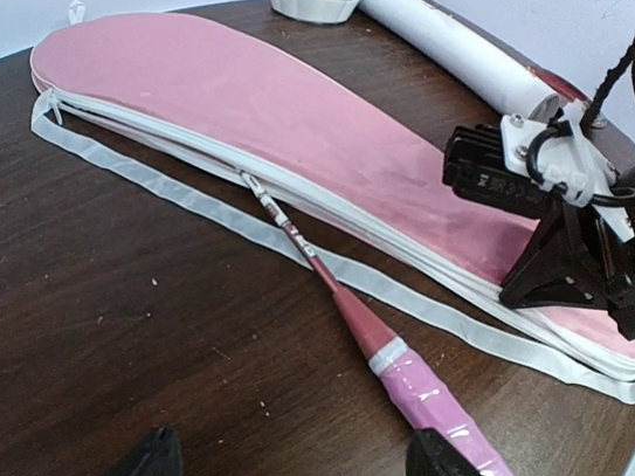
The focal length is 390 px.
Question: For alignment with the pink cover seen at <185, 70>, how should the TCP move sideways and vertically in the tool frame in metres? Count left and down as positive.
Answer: (+0.10, -0.10)

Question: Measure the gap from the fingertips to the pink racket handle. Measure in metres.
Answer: 0.11

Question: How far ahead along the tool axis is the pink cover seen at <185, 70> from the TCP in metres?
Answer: 0.31

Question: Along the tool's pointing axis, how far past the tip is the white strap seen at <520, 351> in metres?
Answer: 0.11

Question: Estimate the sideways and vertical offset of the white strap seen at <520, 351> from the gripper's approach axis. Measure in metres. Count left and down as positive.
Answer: (-0.15, +0.07)

